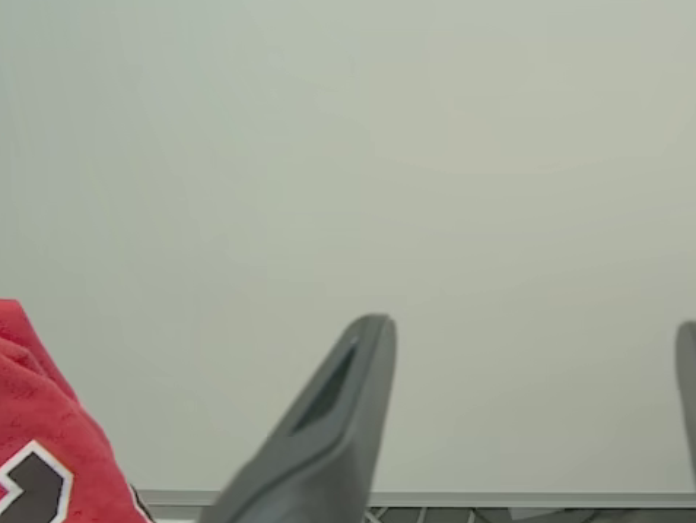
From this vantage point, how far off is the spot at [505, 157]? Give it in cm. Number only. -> 65.4
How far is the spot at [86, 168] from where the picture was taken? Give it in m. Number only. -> 0.781
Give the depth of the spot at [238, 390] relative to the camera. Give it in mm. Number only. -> 828
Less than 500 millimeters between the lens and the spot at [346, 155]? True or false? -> false
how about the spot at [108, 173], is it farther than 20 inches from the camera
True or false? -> true
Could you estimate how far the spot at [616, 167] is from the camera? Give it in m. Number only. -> 0.626
